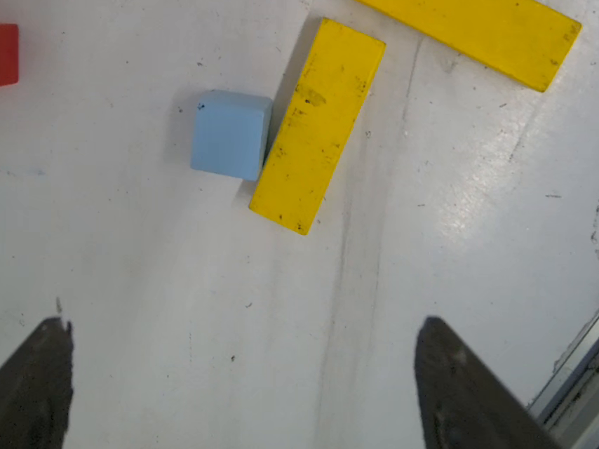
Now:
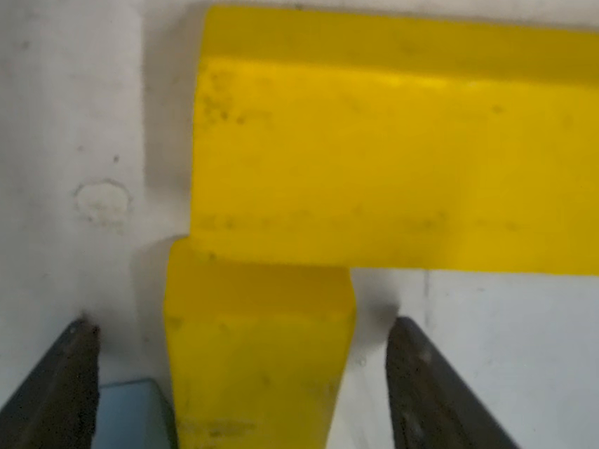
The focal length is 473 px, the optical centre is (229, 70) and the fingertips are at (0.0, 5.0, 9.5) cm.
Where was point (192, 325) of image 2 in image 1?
[325, 21]
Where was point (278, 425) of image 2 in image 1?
[330, 104]
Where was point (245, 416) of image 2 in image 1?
[324, 92]
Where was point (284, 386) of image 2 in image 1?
[348, 75]
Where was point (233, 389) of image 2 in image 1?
[323, 67]
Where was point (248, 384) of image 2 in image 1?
[334, 69]
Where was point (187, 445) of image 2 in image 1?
[290, 107]
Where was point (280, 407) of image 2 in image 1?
[335, 90]
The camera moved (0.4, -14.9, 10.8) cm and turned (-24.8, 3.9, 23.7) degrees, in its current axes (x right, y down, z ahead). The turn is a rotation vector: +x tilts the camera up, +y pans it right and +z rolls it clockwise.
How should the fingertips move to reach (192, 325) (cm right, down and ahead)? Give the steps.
In image 1: (325, 21)
Lens distortion: small
Corrected for the turn = (325, 21) rotated by (24.8, -3.9, -23.7) degrees = (227, -239)
Disparity in y = -239 − 325 = -564 px
Pixels from centre = -239 − 70 = -309 px
Depth = (focal length × move down − pixels from centre × move ahead) ÷ disparity = (473 × (-14.9) − (-309) × 10.8) ÷ (-564) = (-7047.7 − (-3337.2)) ÷ (-564) = -3710.5 ÷ (-564) = 6.6 cm
Right of the camera ≈ -0.5 cm
Down from the camera ≈ 3.3 cm
Offset = (right, down, depth) − fingertips = (-0.5, 3.3, 6.6) − (0.0, 5.0, 9.5) = (-0.5, -1.7, -2.9) cm
Between the fingers? no
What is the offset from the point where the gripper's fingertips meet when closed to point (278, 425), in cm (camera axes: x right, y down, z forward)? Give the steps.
In image 1: (330, 104)
Lens distortion: small
Corrected for the turn = (330, 104) rotated by (24.8, -3.9, -23.7) degrees = (265, -143)
Disparity in y = -143 − 425 = -568 px
Pixels from centre = -143 − 70 = -213 px
Depth = (focal length × move down − pixels from centre × move ahead) ÷ disparity = (473 × (-14.9) − (-213) × 10.8) ÷ (-568) = (-7047.7 − (-2300.4)) ÷ (-568) = -4747.3 ÷ (-568) = 8.4 cm
Right of the camera ≈ 0.9 cm
Down from the camera ≈ 5.9 cm
Offset = (right, down, depth) − fingertips = (0.9, 5.9, 8.4) − (0.0, 5.0, 9.5) = (0.9, 0.9, -1.1) cm
Between the fingers? yes
